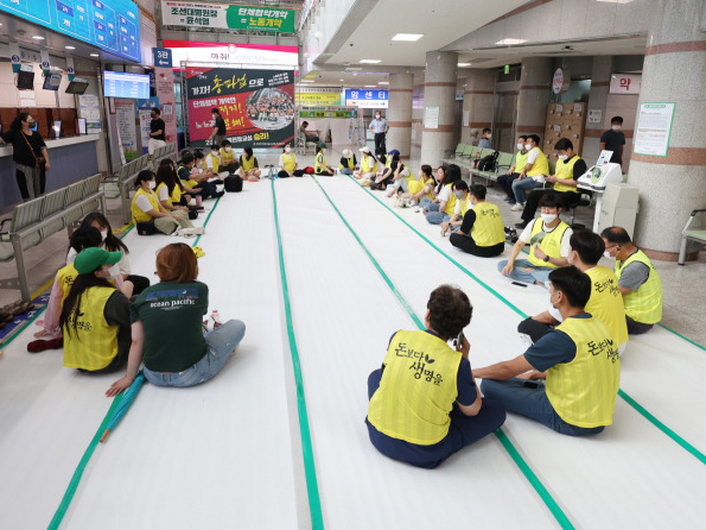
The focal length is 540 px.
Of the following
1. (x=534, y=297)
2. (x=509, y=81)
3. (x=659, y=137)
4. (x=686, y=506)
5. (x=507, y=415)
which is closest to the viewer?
(x=686, y=506)

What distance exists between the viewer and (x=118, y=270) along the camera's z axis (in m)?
4.12

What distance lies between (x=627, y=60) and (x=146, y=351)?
541 inches

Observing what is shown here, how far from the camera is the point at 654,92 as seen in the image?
259 inches

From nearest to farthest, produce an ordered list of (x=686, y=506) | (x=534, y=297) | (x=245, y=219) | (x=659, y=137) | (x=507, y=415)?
(x=686, y=506), (x=507, y=415), (x=534, y=297), (x=659, y=137), (x=245, y=219)

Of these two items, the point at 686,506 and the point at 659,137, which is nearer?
the point at 686,506

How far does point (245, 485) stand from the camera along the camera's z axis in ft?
8.55

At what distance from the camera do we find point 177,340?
3.26m

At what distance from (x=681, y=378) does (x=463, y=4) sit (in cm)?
711

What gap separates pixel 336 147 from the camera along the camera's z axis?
80.7 feet

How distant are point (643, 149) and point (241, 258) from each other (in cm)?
520

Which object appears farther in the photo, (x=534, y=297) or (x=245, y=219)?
(x=245, y=219)

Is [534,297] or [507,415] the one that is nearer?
[507,415]

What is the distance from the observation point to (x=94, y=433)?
9.81 feet

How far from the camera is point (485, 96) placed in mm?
19347

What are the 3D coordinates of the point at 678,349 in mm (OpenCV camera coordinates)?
(2535, 662, 4206)

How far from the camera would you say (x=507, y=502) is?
2.56 metres

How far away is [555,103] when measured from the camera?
14.6 meters

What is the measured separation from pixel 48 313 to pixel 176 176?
4.85 meters

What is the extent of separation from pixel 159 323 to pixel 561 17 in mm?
8788

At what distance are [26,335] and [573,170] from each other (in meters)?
7.71

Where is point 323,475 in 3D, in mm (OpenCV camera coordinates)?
(-150, 1063, 2702)

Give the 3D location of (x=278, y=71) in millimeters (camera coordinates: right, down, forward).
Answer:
(-2442, -6291, 17461)
